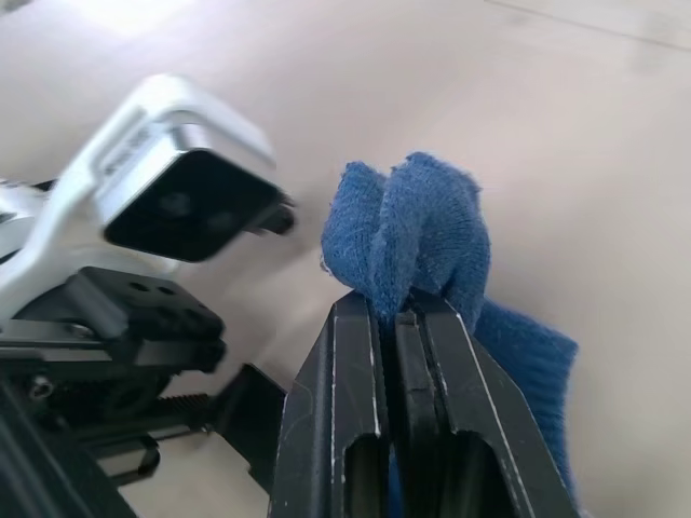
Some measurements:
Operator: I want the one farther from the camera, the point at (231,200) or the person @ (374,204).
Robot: Not in the image
Operator: Point to the bright blue sock, then give the depth in meters.
Robot: (415,233), 0.089 meters
